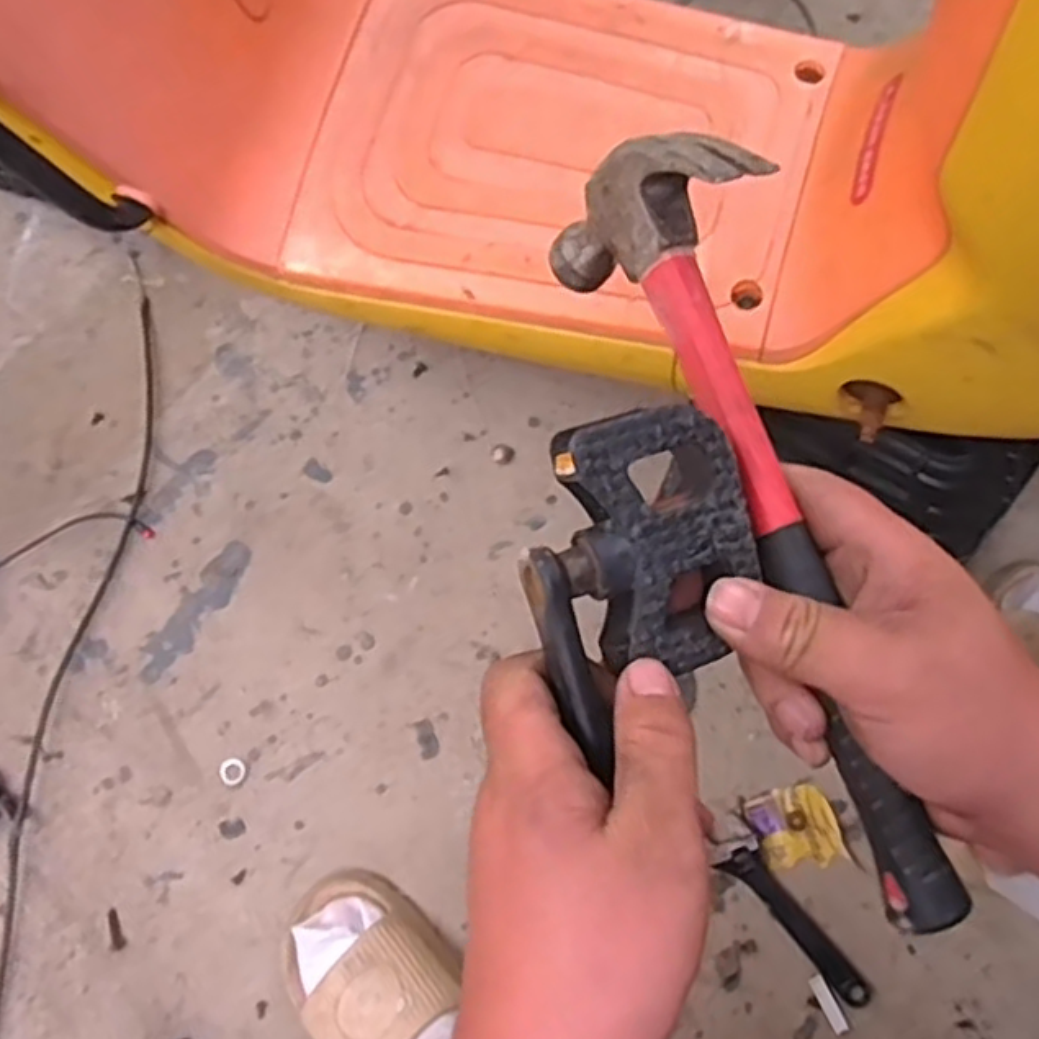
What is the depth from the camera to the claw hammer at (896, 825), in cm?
31.9
